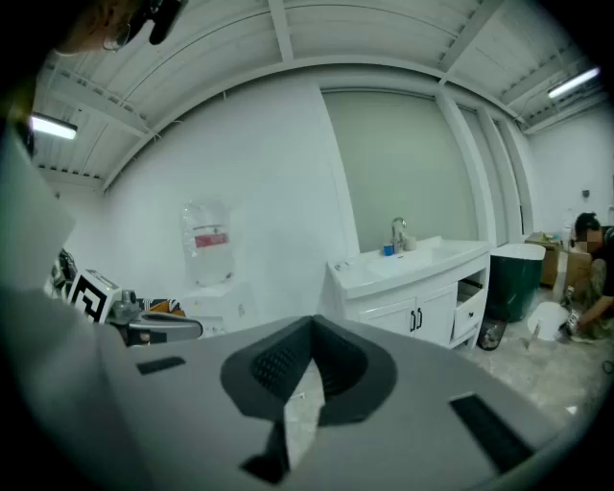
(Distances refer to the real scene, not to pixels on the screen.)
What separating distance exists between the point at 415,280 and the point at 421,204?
98.5 centimetres

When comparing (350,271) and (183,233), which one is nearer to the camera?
(183,233)

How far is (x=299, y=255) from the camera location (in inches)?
42.09

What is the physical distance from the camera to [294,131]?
1017mm

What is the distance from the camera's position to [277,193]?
1051mm

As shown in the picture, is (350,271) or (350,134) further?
(350,134)

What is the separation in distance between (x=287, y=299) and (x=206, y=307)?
0.627 m

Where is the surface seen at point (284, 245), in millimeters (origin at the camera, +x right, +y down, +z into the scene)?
(-186, 16, 1071)

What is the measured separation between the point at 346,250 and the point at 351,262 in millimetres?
98

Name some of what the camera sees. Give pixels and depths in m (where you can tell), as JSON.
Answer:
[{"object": "faucet", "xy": [393, 229], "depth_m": 0.961}, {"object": "dark green bin", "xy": [515, 279]}]

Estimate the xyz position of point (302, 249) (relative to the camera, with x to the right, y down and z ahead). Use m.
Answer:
(-0.049, 0.045, 1.065)

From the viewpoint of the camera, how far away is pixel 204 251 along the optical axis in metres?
0.626

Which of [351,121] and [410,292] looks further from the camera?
[351,121]

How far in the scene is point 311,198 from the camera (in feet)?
3.417

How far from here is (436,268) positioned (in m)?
0.527

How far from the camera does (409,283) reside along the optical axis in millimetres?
547

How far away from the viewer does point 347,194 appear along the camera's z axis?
1025 mm

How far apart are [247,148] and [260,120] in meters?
0.303
